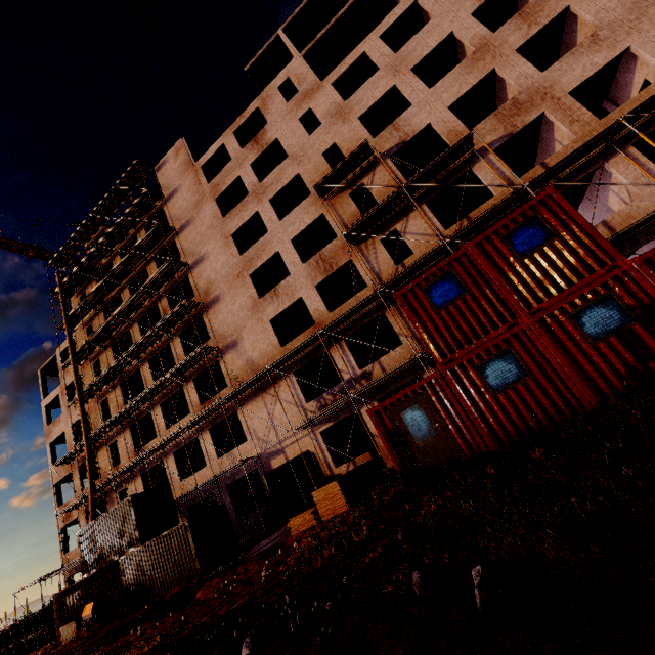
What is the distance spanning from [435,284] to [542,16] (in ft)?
60.3

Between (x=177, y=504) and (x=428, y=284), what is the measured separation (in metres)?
23.6

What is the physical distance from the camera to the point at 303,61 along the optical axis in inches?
963

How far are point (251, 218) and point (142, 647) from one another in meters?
23.1

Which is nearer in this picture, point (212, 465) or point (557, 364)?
point (557, 364)

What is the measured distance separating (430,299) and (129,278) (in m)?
30.0

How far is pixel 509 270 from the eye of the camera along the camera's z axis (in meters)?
8.67

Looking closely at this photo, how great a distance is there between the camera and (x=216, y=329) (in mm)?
24281

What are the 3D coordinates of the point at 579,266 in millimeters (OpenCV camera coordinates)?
(6153, -1485, 7988)

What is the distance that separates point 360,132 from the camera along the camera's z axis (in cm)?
2102

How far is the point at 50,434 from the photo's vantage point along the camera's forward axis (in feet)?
107

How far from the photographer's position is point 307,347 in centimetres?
1978

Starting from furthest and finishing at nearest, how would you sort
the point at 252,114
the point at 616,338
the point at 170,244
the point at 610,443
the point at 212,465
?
the point at 170,244 > the point at 252,114 > the point at 212,465 > the point at 616,338 > the point at 610,443

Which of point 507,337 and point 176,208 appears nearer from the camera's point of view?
point 507,337

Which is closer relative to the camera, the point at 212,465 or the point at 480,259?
the point at 480,259

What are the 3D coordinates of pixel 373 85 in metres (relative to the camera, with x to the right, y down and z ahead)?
(2.94, -15.61, 21.12)

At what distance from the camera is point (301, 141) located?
23.2 m

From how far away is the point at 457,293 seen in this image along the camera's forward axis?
922 centimetres

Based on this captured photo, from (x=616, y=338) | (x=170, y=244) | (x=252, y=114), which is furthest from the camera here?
(x=170, y=244)

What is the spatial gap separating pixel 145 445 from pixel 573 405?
28.2 meters

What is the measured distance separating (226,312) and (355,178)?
12834 mm

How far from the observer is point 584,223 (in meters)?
8.02

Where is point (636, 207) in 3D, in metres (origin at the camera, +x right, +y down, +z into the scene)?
(13.22, -5.15, 14.03)
